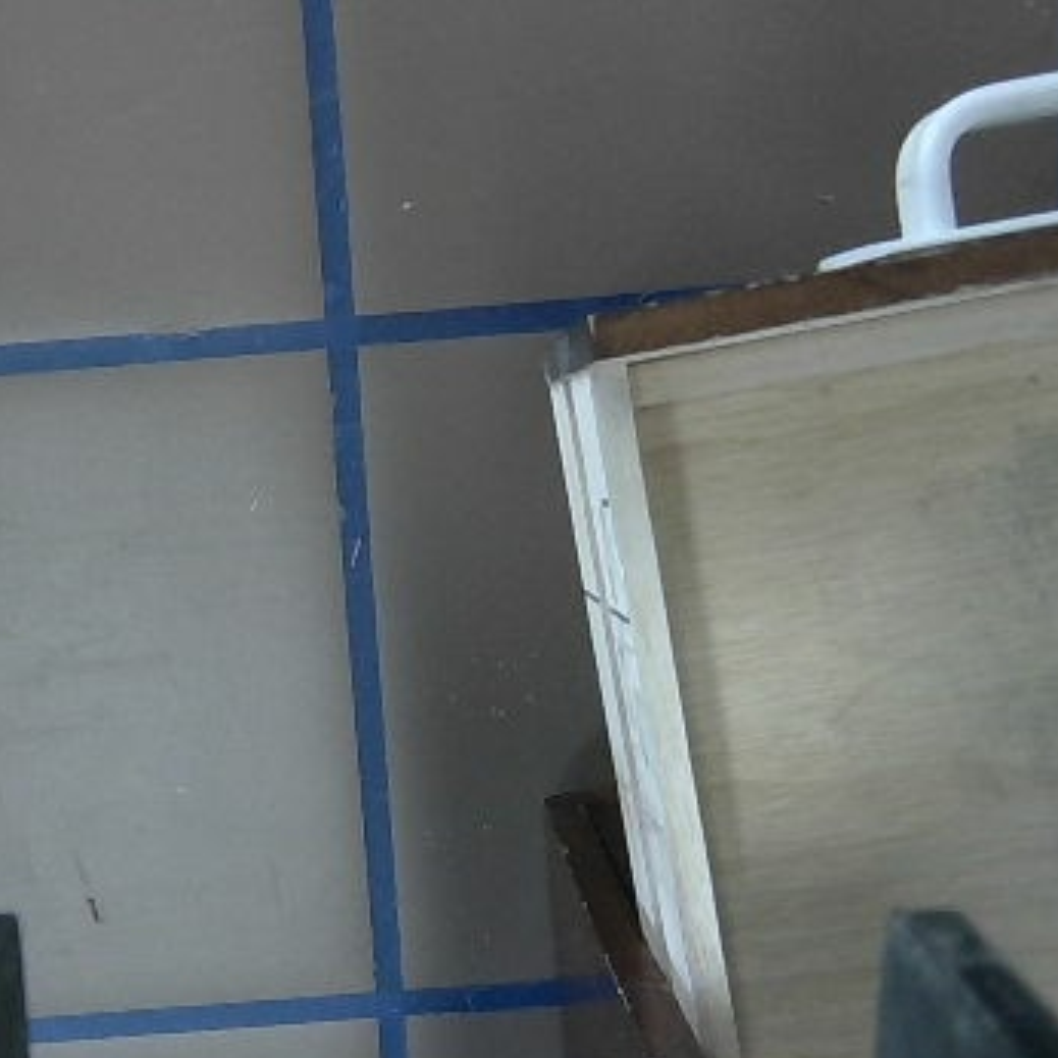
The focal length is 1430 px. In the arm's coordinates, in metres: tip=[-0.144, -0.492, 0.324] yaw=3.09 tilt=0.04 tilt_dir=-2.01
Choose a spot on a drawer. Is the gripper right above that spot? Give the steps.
Drawer: pixel (970, 674)
Going straight down, the gripper lands at: (390, 531)
Error right in the picture ≈ 0.144 m
Error up in the picture ≈ -0.023 m
Picture right, in the arm's axes = (cos(yaw), sin(yaw)) = (cos(3.09), sin(3.09)) = (-0.999, 0.052)
Picture up, in the arm's axes = (-sin(yaw), cos(yaw)) = (-0.052, -0.999)
Move = error right × picture right + error up × picture up = 0.144 × (-0.999, 0.052) + (-0.023) × (-0.052, -0.999) = (-0.143, 0.030) m
Target = tip + move = (-0.144, -0.492) + (-0.143, 0.030) = (-0.287, -0.462) m
Distance to move = √((-0.143)² + 0.030²) = 0.146 m
Lined up (within 0.02 m)? 0.146 ≥ 0.02, so no
